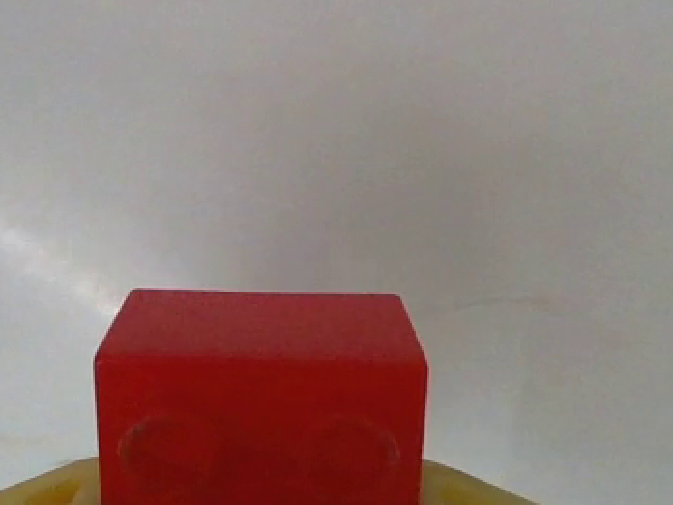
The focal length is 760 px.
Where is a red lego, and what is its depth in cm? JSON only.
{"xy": [263, 415], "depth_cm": 6.8}
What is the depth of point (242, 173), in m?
0.146
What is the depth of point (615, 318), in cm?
13.9
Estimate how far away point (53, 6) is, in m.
0.147
